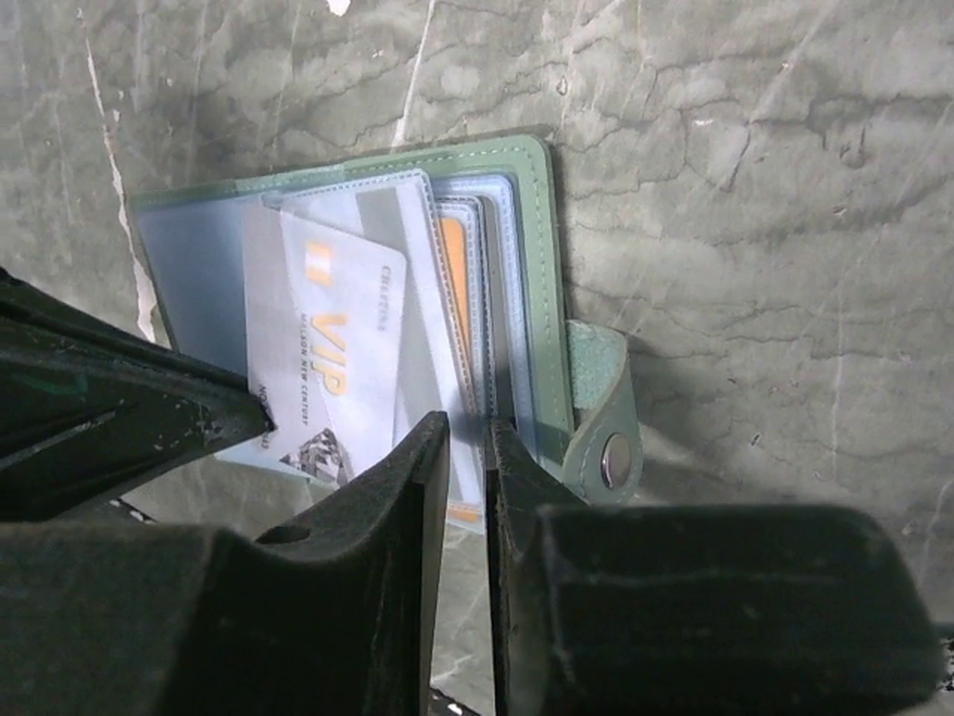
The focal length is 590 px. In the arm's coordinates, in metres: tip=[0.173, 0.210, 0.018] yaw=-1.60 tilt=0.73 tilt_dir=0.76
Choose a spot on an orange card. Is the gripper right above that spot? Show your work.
Orange card: pixel (458, 278)
Going straight down, the gripper lands at: (476, 420)
Offset right in the image ~ -0.005 m
Offset up in the image ~ 0.036 m
Image right, in the arm's axes = (cos(yaw), sin(yaw)) = (cos(-1.60), sin(-1.60)) = (-0.029, -1.000)
Image up, in the arm's axes = (-sin(yaw), cos(yaw)) = (1.000, -0.029)
Move = offset right * image right + offset up * image up = -0.005 * (-0.029, -1.000) + 0.036 * (1.000, -0.029) = (0.036, 0.004) m
Target = tip + move = (0.173, 0.210) + (0.036, 0.004) = (0.209, 0.214) m
Length of the move = sqrt(0.036**2 + 0.004**2) = 0.036 m
Lined up (within 0.02 m)? 0.036 >= 0.02, so no
